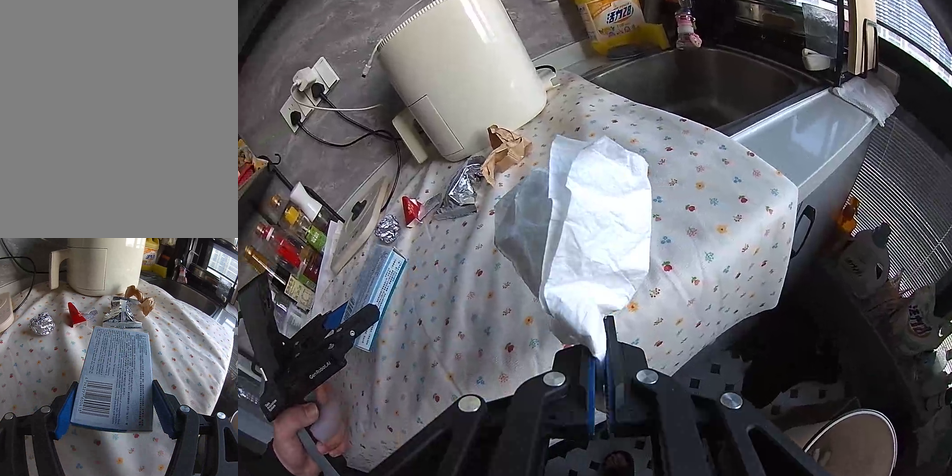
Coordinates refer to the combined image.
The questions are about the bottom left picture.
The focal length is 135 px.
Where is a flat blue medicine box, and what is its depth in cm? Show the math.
Pixel: (116, 375)
Edges: (80, 377), (151, 383)
Size in the image = √((151 − 80)² + (383 − 377)²) = 71 px
Real size ≈ 6.0 cm
Depth = focal length × real size / size in the image = 135 × 6.0 / 71 = 11.4 cm
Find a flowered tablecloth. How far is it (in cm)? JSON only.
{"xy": [5, 375], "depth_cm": 15.8}
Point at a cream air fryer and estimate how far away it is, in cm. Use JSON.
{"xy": [106, 250], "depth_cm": 24.3}
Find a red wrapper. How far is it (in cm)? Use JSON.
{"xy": [76, 315], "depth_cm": 23.2}
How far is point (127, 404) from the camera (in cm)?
9.7
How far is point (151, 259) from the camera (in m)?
0.568
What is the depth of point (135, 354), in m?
0.123
